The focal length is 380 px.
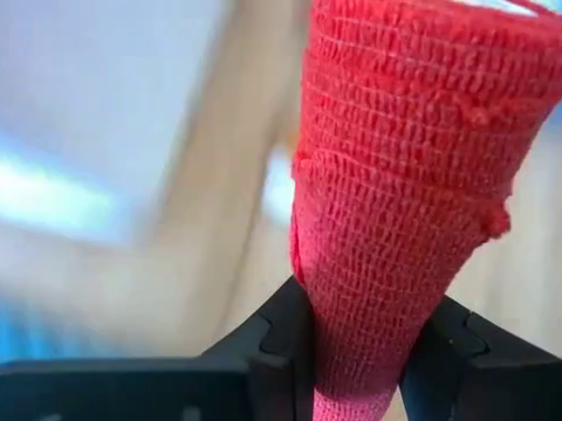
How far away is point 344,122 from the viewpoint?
6.0cm

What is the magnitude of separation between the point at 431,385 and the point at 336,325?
0.021 metres

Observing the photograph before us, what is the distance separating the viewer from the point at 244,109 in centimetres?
31.2

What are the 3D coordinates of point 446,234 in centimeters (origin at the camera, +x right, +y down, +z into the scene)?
(2.8, 0.4, 6.1)

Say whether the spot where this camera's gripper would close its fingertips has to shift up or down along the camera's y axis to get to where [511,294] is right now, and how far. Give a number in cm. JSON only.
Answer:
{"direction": "down", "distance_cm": 4.6}

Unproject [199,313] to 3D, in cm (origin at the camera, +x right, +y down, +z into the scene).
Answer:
(-5.6, 7.3, 27.2)

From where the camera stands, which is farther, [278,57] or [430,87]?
[278,57]

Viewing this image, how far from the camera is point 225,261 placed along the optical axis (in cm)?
28.2

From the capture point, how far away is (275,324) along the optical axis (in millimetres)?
69

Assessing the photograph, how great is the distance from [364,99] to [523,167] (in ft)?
1.039

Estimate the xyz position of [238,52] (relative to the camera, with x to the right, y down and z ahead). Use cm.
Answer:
(-3.5, -13.4, 32.4)

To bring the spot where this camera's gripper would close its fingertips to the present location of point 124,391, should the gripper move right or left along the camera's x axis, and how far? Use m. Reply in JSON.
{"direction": "left", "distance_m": 0.035}

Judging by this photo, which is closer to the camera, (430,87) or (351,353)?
(430,87)

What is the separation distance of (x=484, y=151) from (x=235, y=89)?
0.285 meters

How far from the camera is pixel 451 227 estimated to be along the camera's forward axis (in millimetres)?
60

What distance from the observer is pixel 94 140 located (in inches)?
11.20

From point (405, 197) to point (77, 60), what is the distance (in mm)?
316

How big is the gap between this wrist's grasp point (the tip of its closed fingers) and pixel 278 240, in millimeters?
180

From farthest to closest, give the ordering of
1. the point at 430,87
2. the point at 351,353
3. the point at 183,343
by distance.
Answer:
1. the point at 183,343
2. the point at 351,353
3. the point at 430,87

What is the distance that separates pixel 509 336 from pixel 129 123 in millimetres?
287

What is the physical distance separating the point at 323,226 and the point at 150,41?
11.60 inches

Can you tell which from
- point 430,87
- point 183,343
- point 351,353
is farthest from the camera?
point 183,343

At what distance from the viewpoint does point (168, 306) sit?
273 mm

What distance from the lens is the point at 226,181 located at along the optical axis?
0.973ft

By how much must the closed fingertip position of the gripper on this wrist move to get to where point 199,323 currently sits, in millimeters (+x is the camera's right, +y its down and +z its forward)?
(-77, 59, 163)

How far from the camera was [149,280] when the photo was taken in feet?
0.910

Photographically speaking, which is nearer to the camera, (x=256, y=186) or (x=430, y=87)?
(x=430, y=87)
